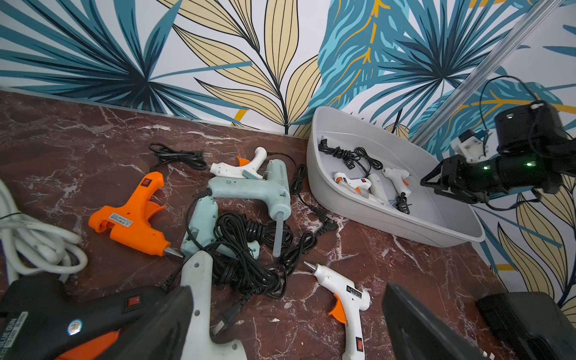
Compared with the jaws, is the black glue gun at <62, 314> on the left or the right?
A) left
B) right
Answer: A)
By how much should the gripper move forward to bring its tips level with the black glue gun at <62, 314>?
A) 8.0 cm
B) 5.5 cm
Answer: B)
